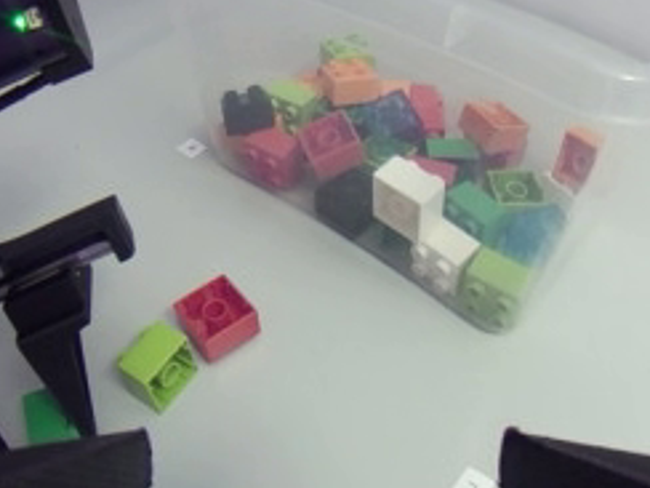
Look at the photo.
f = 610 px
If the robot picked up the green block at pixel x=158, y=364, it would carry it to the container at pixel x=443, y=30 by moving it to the right in the frame.
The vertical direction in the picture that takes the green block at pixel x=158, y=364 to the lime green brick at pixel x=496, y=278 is up.
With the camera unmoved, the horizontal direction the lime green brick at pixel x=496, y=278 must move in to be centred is left.
